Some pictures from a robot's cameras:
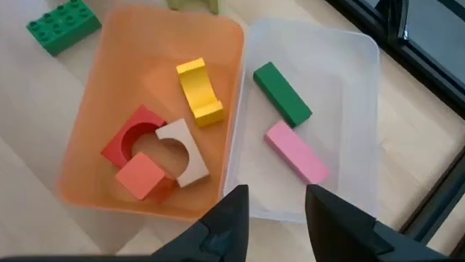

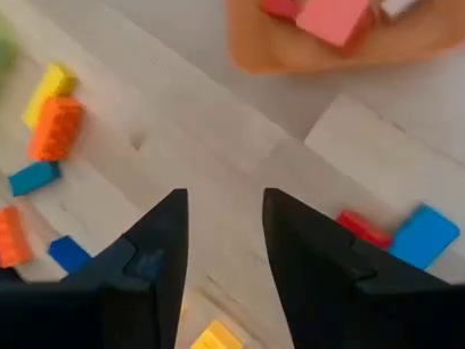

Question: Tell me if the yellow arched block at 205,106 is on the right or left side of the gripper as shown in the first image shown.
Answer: Left.

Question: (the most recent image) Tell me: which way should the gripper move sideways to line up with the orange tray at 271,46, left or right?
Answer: Right.

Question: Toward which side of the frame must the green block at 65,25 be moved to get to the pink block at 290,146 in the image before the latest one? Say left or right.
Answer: Right.

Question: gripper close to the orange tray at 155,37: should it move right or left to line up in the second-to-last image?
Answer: Left.

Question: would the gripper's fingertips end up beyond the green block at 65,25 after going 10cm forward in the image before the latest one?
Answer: No.

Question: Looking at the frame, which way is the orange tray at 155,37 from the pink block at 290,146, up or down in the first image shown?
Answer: Up.

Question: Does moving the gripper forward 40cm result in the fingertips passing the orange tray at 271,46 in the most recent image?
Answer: Yes.

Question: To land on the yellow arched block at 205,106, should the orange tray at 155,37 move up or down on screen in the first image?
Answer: Down.

